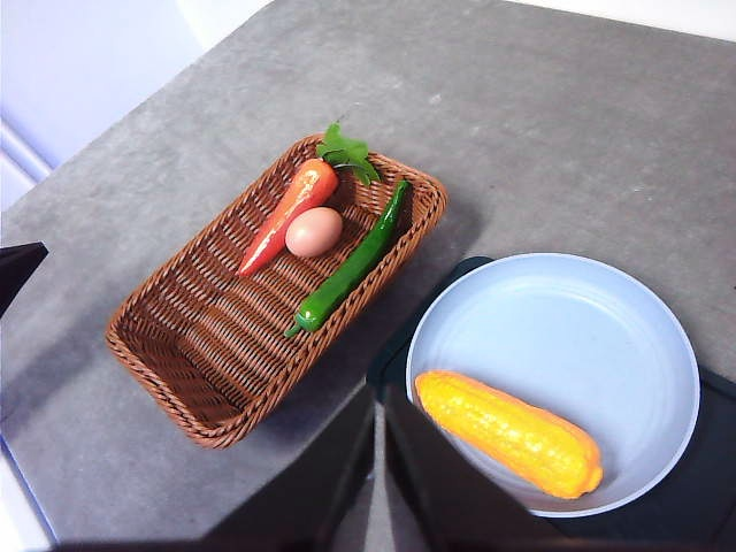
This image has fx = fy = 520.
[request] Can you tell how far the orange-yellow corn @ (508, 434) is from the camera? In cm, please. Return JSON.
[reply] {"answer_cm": 34.2}
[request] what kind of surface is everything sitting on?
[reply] a mottled grey tabletop
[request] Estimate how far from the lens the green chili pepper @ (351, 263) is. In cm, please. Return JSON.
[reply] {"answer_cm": 46.5}
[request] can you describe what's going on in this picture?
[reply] a brown basket holding a carrot, an egg and a long green pepper sits on a grey surface. next to it is a light blue plate with a yellow corn cob on it, resting over something flat and black. dark gripper fingers poke in at the bottom edge.
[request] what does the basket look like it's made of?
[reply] brown woven wicker
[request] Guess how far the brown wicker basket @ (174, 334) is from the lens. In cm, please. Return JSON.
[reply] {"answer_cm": 50.3}
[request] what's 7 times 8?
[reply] 56
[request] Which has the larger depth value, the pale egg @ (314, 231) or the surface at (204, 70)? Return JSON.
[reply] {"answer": "surface at (204, 70)"}
